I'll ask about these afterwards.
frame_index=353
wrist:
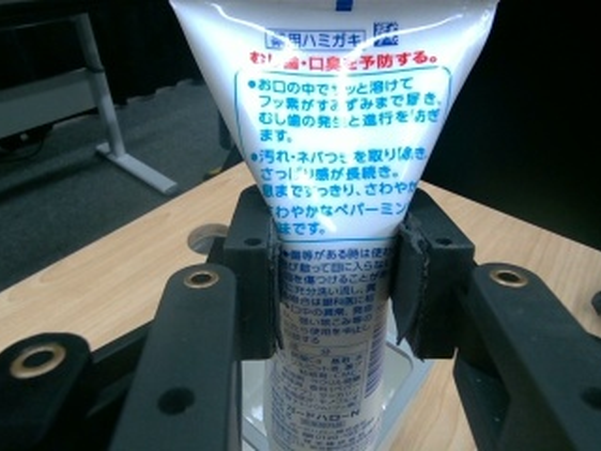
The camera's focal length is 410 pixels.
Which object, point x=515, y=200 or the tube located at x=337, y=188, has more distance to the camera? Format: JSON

{"estimate": "point x=515, y=200"}

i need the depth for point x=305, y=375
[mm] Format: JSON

{"estimate_mm": 105}

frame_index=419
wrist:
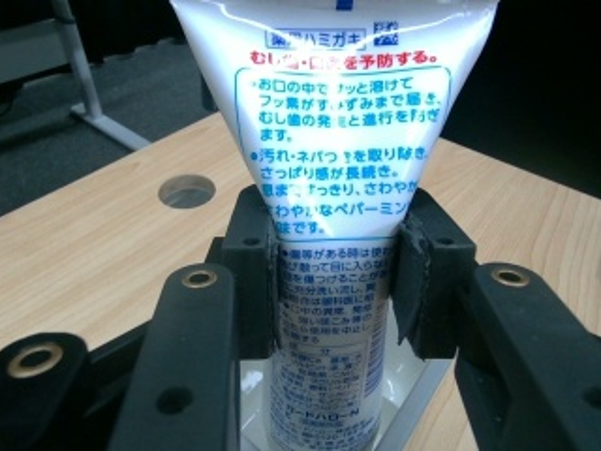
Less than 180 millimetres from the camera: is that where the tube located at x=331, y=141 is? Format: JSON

{"estimate": true}

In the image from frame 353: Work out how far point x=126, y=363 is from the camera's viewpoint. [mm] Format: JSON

{"estimate_mm": 70}

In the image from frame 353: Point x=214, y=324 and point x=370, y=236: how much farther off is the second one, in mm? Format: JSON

{"estimate_mm": 28}

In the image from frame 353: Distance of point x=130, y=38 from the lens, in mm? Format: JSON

{"estimate_mm": 2076}

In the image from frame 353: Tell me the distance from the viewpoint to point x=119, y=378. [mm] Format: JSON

{"estimate_mm": 68}

